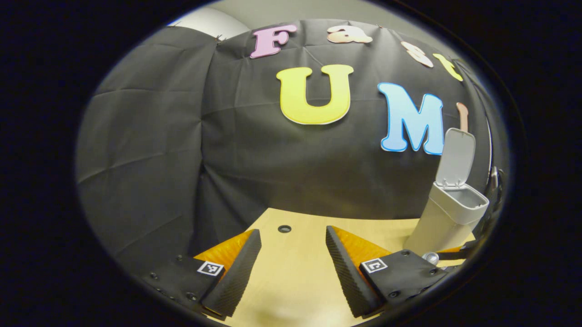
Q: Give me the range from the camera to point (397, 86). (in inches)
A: The depth is 15.5 in.
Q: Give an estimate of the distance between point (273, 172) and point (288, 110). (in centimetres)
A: It's about 31.4 cm.
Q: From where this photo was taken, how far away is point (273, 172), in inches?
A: The camera is 25.5 in from point (273, 172).
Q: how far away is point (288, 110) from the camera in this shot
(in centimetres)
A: 56.5 cm from the camera.
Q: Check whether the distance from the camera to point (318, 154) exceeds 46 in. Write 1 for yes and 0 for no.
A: 0
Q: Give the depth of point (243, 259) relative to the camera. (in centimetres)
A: Somewhere near 8.4 cm.
